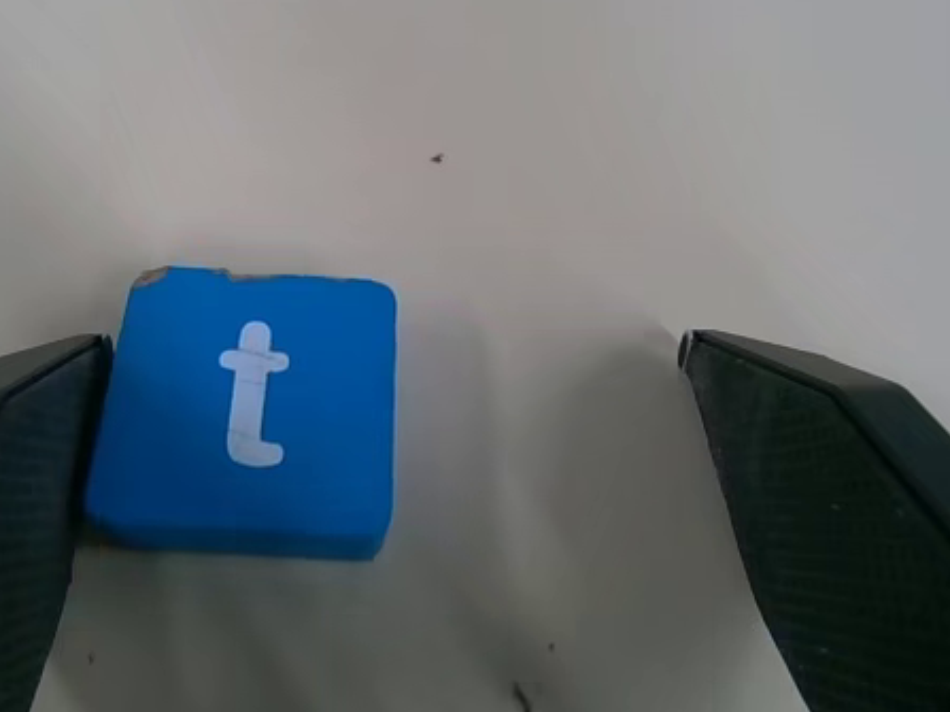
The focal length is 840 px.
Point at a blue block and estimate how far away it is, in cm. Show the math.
Location: (247, 436)
Endpoints: (104, 403), (392, 422)
Size in pixels = √((392 - 104)² + (422 - 403)²) = 289 px
Actual size ≈ 3.0 cm
Depth = focal length · actual size / size in pixels = 840 · 3.0 / 289 = 8.7 cm
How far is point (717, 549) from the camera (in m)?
0.10
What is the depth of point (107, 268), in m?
0.11
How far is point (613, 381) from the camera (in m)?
0.11
